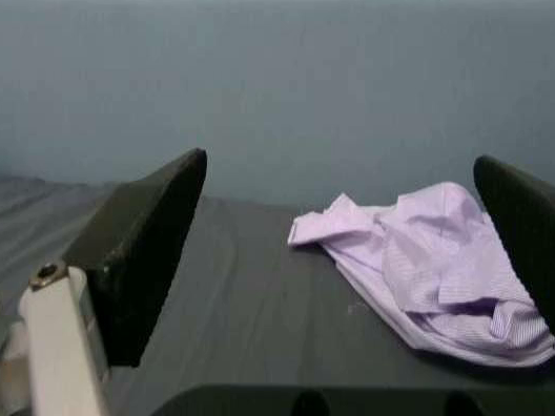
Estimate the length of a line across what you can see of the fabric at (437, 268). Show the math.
True size ~ 34.8 cm
Edges: (365, 207), (546, 359)
Size in the image = sqrt((546 - 365)**2 + (359 - 207)**2) = 236 px
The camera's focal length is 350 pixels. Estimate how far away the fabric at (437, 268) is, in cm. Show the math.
Depth = focal length * true size / size in the image = 350 * 34.8 / 236 = 51.6 cm
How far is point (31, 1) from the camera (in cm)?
76.9
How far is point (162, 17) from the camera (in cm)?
74.0
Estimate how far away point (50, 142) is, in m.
0.85
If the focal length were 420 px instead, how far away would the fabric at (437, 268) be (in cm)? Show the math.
Depth = focal length * true size / size in the image = 420 * 34.8 / 236 = 61.9 cm
